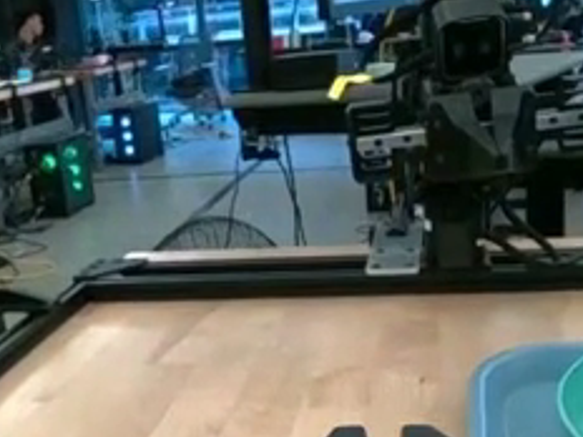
point (262, 380) depth from viewpoint ... 584 mm
point (297, 31) farther than point (395, 282) by ... 512 mm
farther from lens, point (516, 222) or point (337, 18) ... point (337, 18)
straight-line distance point (272, 96) to point (395, 282) ... 544 mm
